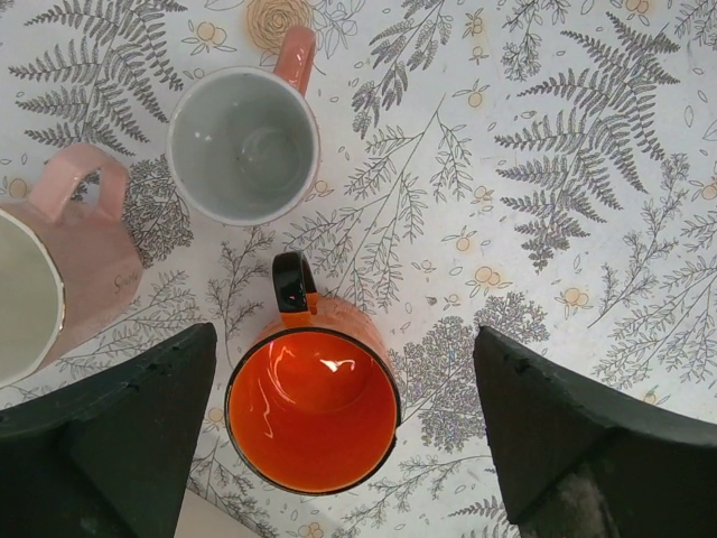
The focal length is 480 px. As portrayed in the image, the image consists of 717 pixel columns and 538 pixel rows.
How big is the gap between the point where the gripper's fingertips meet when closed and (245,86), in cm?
13.0

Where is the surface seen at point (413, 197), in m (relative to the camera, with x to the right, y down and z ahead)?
(0.035, -0.045, 0.304)

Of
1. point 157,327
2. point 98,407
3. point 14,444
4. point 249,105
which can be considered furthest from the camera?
point 157,327

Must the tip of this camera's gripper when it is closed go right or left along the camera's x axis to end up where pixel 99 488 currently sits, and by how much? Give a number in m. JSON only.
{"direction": "left", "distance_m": 0.038}

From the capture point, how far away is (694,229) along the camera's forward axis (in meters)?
0.310

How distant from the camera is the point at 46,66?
0.288 metres

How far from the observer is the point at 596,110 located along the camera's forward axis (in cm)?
29.7

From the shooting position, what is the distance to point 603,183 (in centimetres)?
30.4

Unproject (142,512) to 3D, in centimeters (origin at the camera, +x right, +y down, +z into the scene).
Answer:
(-4.4, 5.0, 9.6)

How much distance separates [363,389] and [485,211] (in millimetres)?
139

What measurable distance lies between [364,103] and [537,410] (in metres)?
0.238

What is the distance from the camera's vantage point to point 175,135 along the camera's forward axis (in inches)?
8.26

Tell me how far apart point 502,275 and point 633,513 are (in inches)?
10.05

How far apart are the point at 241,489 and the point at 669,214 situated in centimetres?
34.0

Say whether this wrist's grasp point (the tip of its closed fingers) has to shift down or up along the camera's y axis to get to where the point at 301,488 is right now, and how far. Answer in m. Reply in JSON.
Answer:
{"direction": "down", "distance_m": 0.091}

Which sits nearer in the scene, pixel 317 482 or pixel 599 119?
pixel 317 482

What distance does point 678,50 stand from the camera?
29.2cm

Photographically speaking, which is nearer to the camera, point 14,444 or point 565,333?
point 14,444

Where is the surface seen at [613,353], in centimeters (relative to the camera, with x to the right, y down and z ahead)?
(17.0, 5.7, 32.3)

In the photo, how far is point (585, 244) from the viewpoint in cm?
31.0

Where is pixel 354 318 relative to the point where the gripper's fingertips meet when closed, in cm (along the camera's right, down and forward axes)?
(0.3, 0.8, 12.5)

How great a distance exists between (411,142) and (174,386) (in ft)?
0.745

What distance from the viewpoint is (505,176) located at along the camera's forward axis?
0.993 feet

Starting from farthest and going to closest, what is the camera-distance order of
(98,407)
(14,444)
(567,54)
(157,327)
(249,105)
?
(157,327) → (567,54) → (249,105) → (98,407) → (14,444)

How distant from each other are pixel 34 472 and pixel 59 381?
0.309 m

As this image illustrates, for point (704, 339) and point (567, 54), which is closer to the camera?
point (567, 54)

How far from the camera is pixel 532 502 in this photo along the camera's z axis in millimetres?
101
